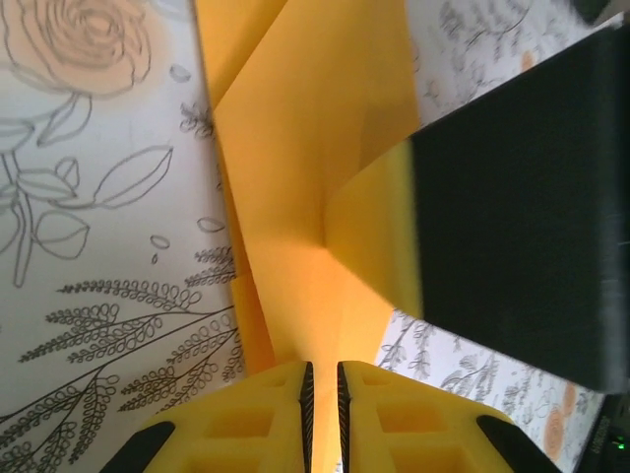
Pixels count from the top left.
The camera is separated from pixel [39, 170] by 7.3 cm.
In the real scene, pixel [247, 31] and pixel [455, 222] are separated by 7.7 cm, point to point.
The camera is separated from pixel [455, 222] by 7.0 cm.
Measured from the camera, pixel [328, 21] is 12.3 cm away.
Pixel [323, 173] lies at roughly 12.1 cm from the camera.
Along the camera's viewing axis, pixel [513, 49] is 22.4 cm out.
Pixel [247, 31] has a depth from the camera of 10.3 cm.
